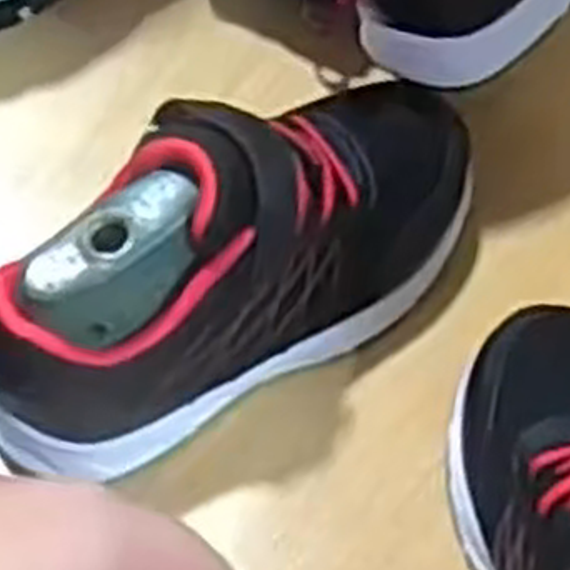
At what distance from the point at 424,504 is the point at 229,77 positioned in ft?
0.638

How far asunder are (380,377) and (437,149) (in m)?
0.084

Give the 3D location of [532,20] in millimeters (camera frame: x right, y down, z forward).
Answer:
(87, -93, 476)

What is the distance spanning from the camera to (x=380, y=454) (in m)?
0.460

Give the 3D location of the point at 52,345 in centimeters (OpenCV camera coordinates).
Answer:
(-6.9, 1.8, 39.5)

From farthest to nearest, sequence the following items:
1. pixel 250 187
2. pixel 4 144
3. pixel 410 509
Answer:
pixel 4 144, pixel 410 509, pixel 250 187

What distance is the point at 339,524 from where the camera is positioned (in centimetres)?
44.6

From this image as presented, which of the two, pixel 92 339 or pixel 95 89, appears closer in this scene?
pixel 92 339

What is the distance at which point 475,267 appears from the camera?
0.499 metres

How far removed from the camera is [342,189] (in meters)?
0.447

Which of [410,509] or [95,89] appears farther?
[95,89]

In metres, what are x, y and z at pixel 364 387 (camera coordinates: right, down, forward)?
(0.028, 0.036, 0.471)

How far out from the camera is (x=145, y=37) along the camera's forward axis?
0.544 metres

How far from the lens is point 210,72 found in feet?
1.774

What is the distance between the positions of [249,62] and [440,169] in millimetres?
107

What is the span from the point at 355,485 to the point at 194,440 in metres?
0.057

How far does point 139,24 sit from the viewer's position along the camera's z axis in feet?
1.818

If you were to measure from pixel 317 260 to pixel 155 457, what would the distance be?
8.5 cm

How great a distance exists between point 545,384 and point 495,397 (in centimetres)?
1.7

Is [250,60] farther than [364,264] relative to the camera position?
Yes

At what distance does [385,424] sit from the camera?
0.465 metres

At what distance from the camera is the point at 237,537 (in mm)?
436

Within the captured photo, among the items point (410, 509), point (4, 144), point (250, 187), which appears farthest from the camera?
point (4, 144)
